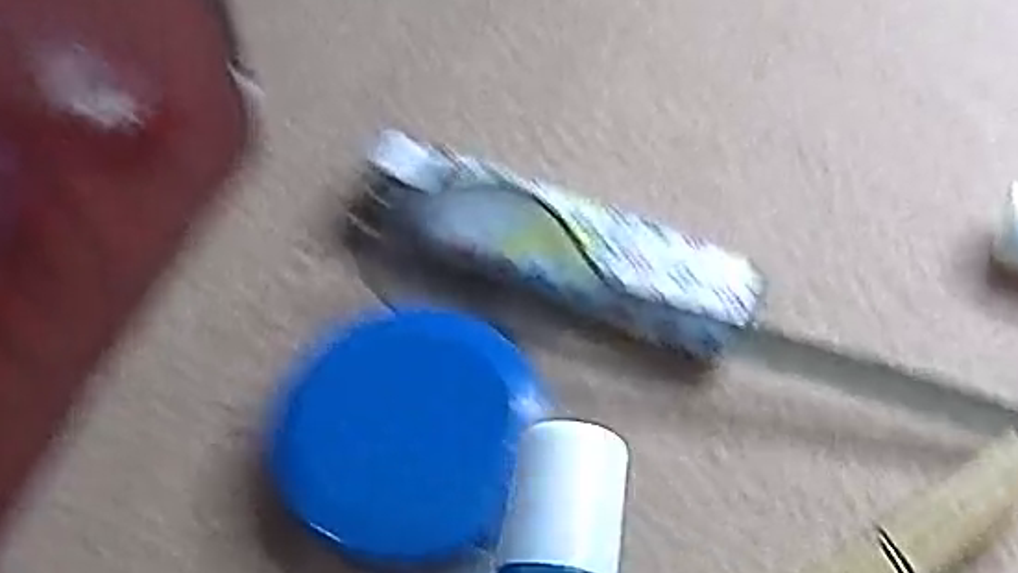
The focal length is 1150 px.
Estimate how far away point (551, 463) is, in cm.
12.9
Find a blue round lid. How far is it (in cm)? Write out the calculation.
Pixel: (399, 414)
Endpoints: (349, 558), (449, 311)
Span in pixels = sqrt((449 - 349)**2 + (558 - 311)**2) = 266 px
Physical span ~ 5.0 cm
Distance = focal length * physical span / span in pixels = 1150 * 5.0 / 266 = 21.6 cm
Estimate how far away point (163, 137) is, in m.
0.21
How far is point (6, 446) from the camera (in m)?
0.20
